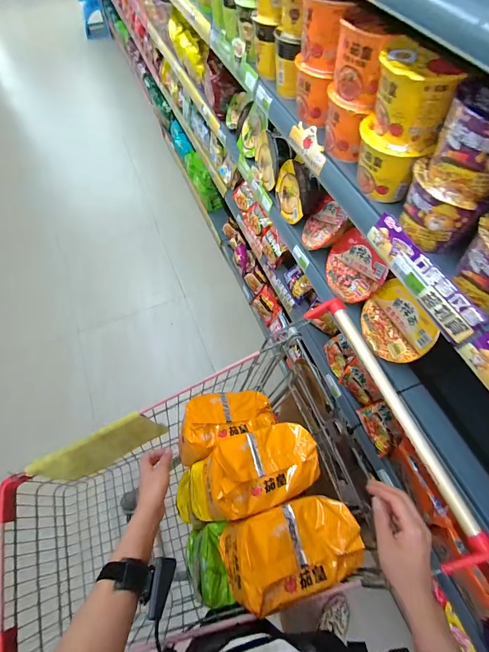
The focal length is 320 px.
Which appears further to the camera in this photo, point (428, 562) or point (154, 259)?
point (154, 259)

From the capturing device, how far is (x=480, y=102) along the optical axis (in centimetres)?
38.1

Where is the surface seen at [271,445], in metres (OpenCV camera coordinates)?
(0.054, 0.233, 0.631)

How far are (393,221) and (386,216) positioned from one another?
1.9 cm

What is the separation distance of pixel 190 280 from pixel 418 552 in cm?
152.3

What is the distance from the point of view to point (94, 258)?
5.767 ft

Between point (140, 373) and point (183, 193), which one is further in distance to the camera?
point (183, 193)

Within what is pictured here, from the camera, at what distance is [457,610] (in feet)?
2.49

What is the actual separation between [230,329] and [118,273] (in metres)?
0.66

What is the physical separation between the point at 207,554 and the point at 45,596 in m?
0.39

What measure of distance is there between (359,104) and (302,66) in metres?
0.17

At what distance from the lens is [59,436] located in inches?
54.87

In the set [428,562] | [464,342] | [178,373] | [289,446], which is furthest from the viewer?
[178,373]

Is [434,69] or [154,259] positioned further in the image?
[154,259]

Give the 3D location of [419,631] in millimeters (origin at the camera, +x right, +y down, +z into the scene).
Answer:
(204, 354, 374)

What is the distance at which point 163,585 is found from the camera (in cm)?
45.8

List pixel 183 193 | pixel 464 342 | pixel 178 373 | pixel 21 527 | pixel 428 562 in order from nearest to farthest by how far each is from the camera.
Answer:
pixel 428 562, pixel 464 342, pixel 21 527, pixel 178 373, pixel 183 193

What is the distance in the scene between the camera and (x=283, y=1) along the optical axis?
2.109 ft

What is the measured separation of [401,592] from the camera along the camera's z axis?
1.303 ft

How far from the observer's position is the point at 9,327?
5.268 ft

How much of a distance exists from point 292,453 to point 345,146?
1.983ft

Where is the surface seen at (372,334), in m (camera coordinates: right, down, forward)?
(0.302, 0.020, 0.763)

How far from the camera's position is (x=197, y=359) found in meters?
1.53
